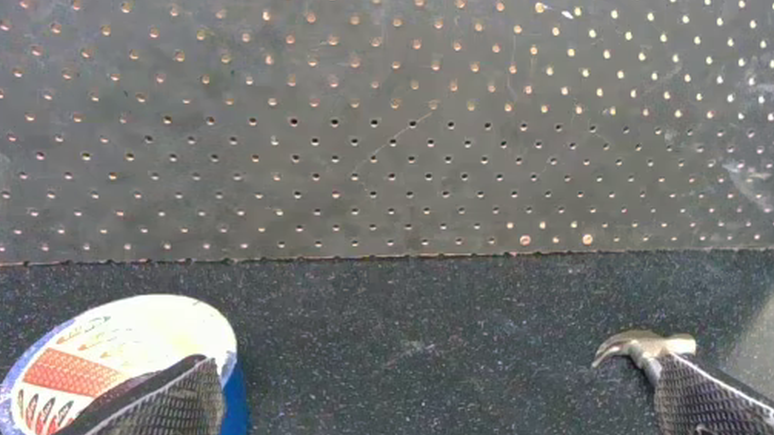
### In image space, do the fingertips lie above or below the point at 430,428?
above

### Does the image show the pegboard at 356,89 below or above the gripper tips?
above

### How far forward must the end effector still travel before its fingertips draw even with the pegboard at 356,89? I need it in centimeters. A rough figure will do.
24

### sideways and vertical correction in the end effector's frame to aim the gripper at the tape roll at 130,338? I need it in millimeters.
161 to the left; 107 down

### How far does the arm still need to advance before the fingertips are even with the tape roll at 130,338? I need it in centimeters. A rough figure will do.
12

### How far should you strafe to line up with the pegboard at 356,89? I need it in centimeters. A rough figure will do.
6 to the left

